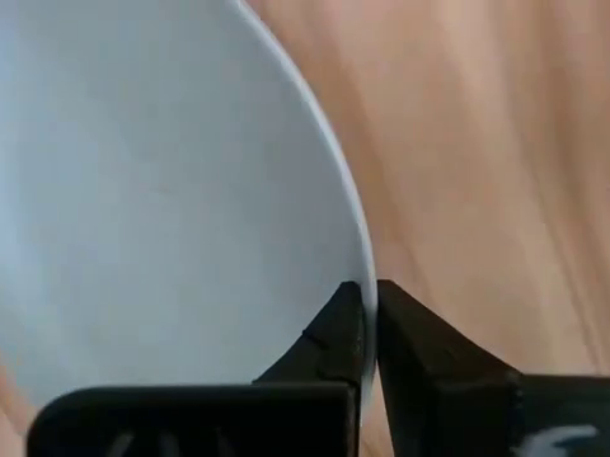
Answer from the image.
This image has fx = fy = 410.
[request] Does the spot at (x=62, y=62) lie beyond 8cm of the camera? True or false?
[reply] true
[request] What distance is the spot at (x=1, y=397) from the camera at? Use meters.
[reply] 0.219
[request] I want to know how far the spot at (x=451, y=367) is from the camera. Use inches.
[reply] 2.5
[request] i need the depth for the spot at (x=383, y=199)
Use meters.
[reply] 0.153
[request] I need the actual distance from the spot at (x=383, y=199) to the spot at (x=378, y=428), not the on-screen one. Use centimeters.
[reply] 10.2
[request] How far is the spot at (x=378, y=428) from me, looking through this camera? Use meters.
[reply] 0.179
